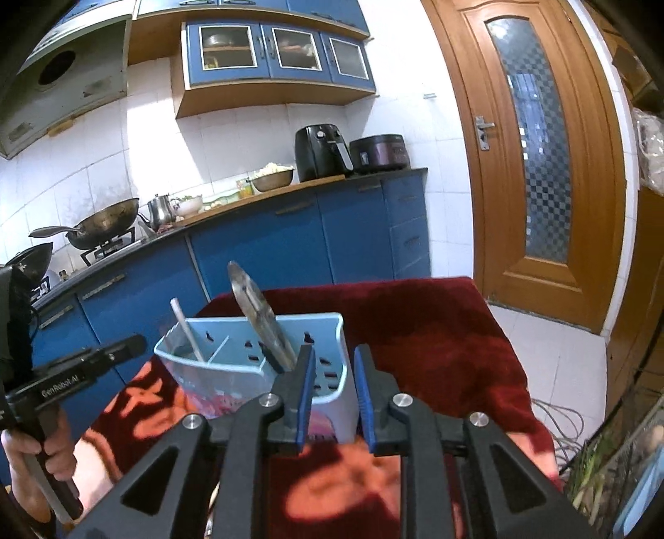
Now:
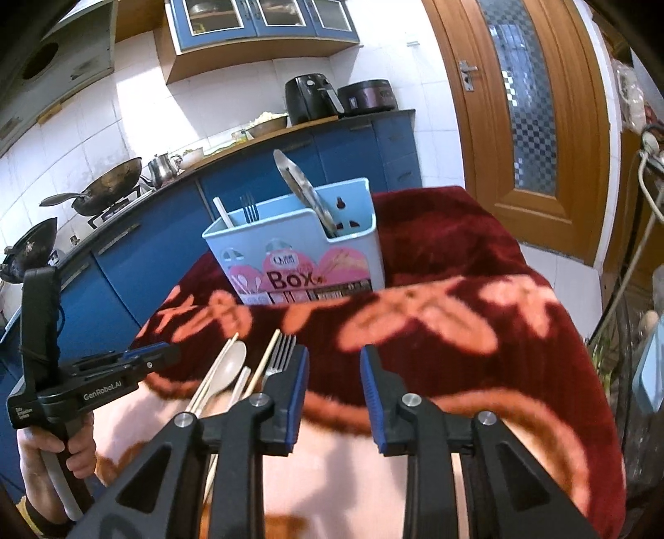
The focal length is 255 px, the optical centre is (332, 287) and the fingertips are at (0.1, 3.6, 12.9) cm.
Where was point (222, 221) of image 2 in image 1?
[180, 328]
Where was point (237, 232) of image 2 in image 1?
[183, 364]
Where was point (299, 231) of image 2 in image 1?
[245, 388]
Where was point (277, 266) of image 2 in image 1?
[227, 406]
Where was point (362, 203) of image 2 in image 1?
[333, 343]
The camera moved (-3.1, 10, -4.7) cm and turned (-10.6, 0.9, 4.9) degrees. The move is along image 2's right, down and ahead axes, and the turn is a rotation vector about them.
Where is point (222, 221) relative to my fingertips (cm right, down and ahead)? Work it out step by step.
Same point in image 1: (180, 328)
Lens distortion: too large to triangulate
Depth ≈ 30.2 cm
Right of the camera ≈ -14.4 cm
Down from the camera ≈ -8.6 cm
From the fingertips = (right, down, depth) - fingertips = (-14.4, -8.6, 30.2) - (0.1, 3.6, 12.9) = (-14.5, -12.2, 17.3) cm
Would the fingertips close on that exact spot? no
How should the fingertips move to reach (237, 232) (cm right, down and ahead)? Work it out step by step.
Same point in image 1: (183, 364)
Lens distortion: too large to triangulate
Depth ≈ 24.6 cm
Right of the camera ≈ -9.9 cm
Down from the camera ≈ -5.7 cm
From the fingertips = (right, down, depth) - fingertips = (-9.9, -5.7, 24.6) - (0.1, 3.6, 12.9) = (-10.0, -9.3, 11.7) cm
Would the fingertips close on that exact spot? no
